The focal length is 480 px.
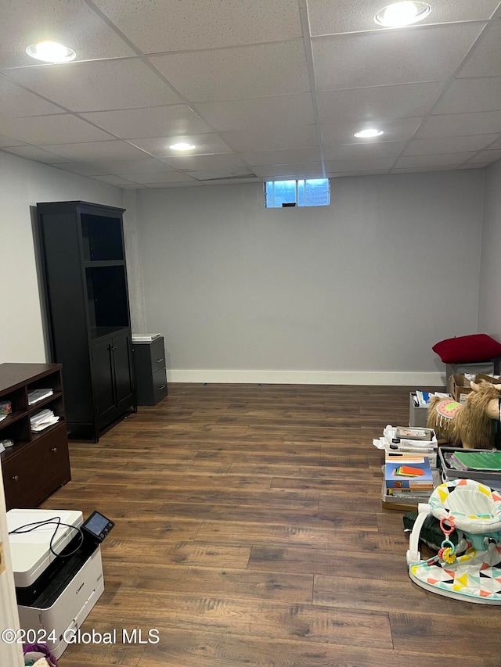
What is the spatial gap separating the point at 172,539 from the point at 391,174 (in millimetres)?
4415

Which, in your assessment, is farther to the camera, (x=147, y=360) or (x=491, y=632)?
(x=147, y=360)

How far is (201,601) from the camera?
2246mm

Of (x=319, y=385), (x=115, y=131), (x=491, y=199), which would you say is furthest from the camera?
(x=319, y=385)

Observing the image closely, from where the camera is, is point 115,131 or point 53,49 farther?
point 115,131

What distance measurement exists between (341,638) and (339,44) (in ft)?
8.07

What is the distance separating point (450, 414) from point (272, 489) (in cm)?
140

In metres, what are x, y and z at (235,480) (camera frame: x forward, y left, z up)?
(3.44, 0.11, -1.05)

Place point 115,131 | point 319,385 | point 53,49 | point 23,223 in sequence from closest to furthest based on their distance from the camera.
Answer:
1. point 53,49
2. point 115,131
3. point 23,223
4. point 319,385

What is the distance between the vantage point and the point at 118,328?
485cm

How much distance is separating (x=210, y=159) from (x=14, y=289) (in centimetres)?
195

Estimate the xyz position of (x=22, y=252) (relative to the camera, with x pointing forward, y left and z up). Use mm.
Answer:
(3887, 1850, 654)

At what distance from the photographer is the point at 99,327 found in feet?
16.2

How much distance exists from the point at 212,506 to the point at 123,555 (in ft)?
2.18

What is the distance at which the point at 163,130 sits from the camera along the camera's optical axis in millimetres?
3152

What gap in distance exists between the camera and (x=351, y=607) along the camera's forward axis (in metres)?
2.17

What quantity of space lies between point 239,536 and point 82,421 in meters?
2.12

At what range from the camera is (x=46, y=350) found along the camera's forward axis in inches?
165

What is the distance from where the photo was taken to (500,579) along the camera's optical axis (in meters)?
2.23

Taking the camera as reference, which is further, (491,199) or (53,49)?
(491,199)

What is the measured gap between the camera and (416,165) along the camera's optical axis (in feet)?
15.6

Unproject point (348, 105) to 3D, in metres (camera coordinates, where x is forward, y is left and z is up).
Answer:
(2.76, -0.56, 1.31)

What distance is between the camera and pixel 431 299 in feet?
18.0
